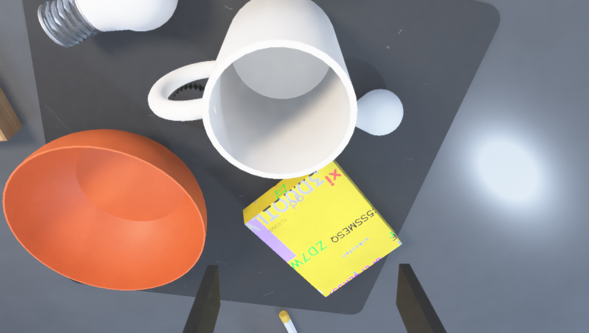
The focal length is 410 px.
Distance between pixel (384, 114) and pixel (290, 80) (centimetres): 7 cm
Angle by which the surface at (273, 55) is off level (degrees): 0 degrees
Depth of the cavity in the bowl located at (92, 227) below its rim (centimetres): 5 cm
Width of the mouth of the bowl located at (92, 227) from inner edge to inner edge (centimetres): 13 cm
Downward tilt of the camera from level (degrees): 55 degrees
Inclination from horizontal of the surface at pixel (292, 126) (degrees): 90 degrees
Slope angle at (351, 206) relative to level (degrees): 12 degrees
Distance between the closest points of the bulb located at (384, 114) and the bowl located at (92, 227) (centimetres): 10 cm
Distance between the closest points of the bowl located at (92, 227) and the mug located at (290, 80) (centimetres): 4 cm
